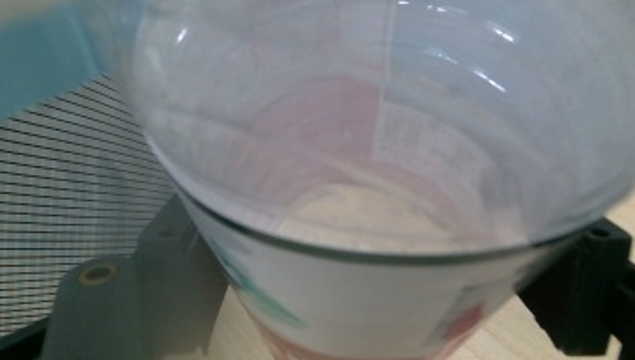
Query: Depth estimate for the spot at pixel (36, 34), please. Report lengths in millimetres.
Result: Approx. 104 millimetres.
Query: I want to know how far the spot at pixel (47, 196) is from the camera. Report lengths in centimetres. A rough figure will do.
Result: Approx. 15 centimetres.
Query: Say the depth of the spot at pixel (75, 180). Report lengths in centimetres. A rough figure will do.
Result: Approx. 16 centimetres.
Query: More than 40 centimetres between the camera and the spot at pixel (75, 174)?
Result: No.
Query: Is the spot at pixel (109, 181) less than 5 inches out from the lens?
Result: No.
